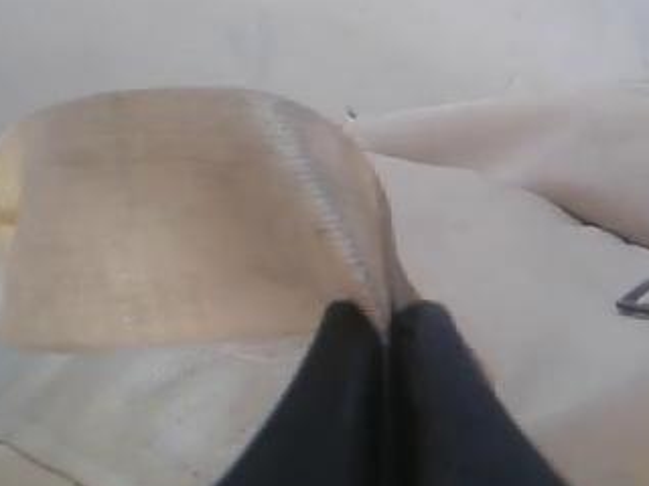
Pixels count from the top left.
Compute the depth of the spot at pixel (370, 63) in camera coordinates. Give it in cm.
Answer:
42.2 cm
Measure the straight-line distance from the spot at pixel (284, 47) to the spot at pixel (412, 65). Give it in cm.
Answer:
5.8 cm
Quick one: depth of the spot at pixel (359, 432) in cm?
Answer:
9.0 cm
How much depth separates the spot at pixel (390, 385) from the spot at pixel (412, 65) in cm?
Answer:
32.8 cm
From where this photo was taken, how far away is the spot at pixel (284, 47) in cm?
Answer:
41.1 cm
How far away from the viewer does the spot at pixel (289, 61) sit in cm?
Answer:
40.9 cm
